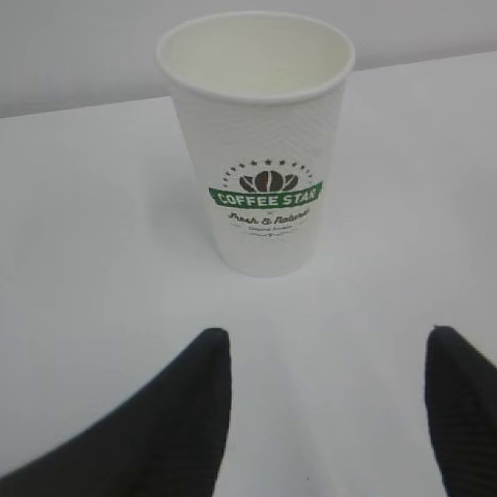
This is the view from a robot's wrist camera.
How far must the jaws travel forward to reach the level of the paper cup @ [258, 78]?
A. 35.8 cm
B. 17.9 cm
B
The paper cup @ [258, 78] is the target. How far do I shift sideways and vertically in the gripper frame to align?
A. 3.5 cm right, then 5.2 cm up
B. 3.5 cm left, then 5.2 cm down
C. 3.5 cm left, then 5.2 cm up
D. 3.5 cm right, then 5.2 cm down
C
